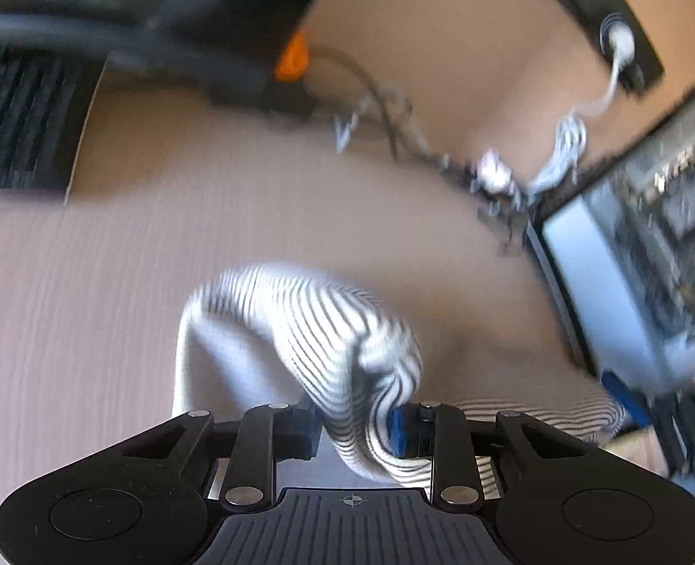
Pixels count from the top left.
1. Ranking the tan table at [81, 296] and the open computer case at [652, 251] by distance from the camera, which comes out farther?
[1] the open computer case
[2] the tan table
[1]
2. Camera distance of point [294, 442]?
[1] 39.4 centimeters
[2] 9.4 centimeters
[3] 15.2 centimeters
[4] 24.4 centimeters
[2]
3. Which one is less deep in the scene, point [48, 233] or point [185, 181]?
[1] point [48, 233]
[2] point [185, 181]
[1]
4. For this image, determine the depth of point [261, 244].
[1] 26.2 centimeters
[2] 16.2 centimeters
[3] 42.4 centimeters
[1]
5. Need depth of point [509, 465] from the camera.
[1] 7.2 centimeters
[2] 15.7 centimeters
[1]
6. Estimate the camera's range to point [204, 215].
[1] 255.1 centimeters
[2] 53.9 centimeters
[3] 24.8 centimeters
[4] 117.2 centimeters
[3]
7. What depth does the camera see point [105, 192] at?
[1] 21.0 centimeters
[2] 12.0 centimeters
[1]
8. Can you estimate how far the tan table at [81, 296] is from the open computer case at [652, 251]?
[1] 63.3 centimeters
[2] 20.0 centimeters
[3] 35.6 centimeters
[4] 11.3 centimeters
[1]
